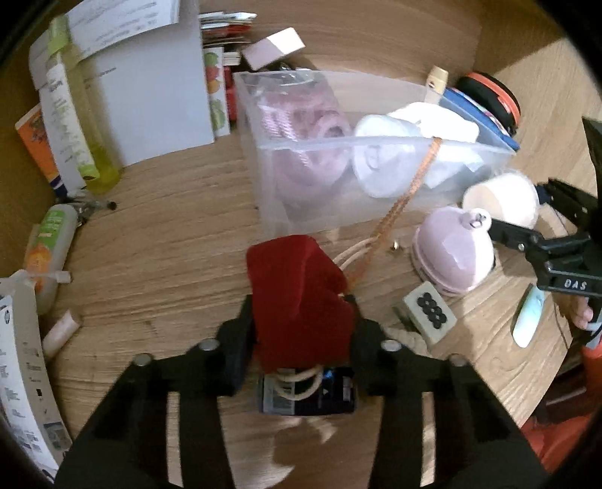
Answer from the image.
<question>If I'm looking through this camera, how far away is the point at <243, 100>? Answer in a sentence.</question>
<answer>The camera depth at the point at <243, 100> is 12.5 centimeters.</answer>
<question>Range to the point at <261, 295>? Answer in a sentence.</question>
<answer>From the viewpoint of this photo, the point at <261, 295> is 9.6 centimeters away.</answer>
<question>Measure the point at <261, 295> to the point at <334, 48>, straight line. Answer in a sentence.</question>
<answer>The segment joining the point at <261, 295> and the point at <334, 48> has a length of 38.3 centimeters.</answer>
<question>I need to know if the point at <122, 131> is closer than 9.5 centimeters to the camera. (yes/no)</question>
<answer>no</answer>
<question>How far is the point at <309, 353> from me, looking through this camera? Answer in a sentence.</question>
<answer>Measured from the camera, the point at <309, 353> is 8.9 centimeters away.</answer>
<question>Work out how far the point at <334, 48> is from the camera's viewpoint. Answer in a sentence.</question>
<answer>The camera is separated from the point at <334, 48> by 27.0 centimeters.</answer>
<question>What's the range from the camera to the point at <338, 403>? Answer in a sentence.</question>
<answer>The point at <338, 403> appears at a camera distance of 8.4 centimeters.</answer>
<question>I want to know how far the point at <122, 131> is from the point at <309, 353>. Answer in a sentence.</question>
<answer>The segment joining the point at <122, 131> and the point at <309, 353> has a length of 27.4 centimeters.</answer>
